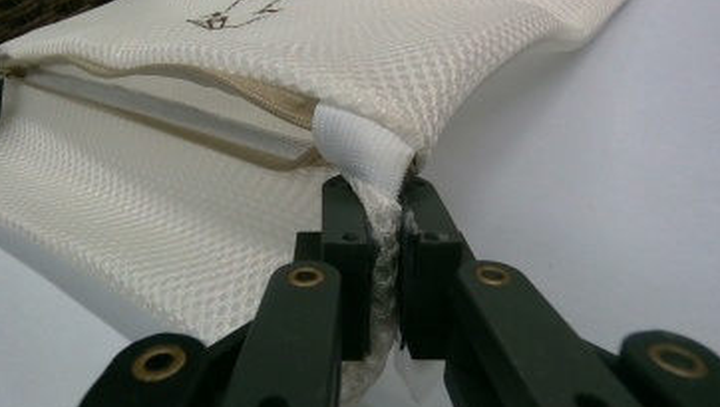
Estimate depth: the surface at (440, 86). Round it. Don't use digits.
Four inches
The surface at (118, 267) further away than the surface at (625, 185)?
No
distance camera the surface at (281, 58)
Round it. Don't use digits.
Four inches
